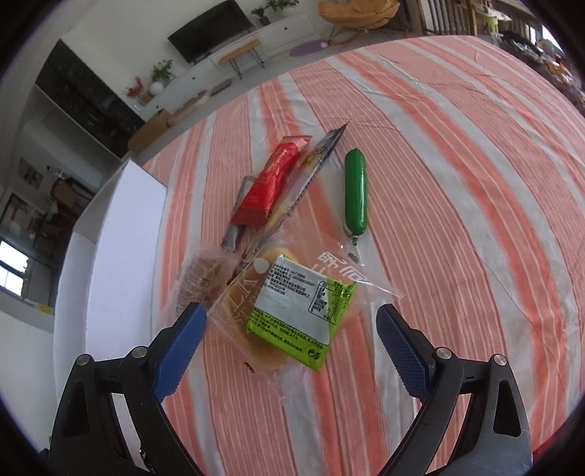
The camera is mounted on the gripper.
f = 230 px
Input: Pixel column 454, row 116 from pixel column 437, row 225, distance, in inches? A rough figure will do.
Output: About 6 in.
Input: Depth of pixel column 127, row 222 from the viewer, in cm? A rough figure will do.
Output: About 27 cm.
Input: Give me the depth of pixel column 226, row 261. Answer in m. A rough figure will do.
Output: About 0.23 m.
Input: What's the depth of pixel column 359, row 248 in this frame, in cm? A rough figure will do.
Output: About 18 cm.
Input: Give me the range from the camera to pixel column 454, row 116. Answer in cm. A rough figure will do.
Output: About 19 cm.
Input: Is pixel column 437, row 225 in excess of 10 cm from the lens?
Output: Yes.
